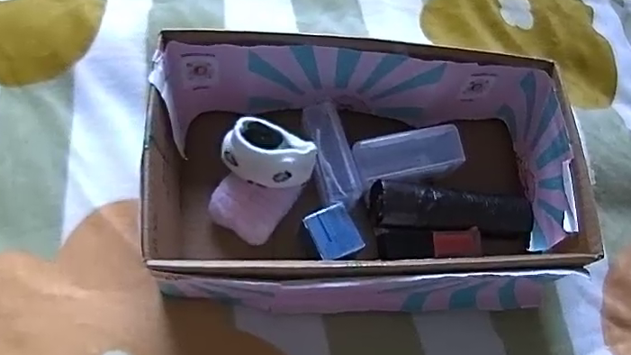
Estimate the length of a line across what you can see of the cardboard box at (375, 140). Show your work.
Actual size ≈ 20.1 cm
Edges: (367, 309), (380, 41)
Size in pixels = √((380 − 367)² + (309 − 41)²) = 268 px
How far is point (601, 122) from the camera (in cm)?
50.1
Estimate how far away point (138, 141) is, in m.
0.454
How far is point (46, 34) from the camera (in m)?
0.465
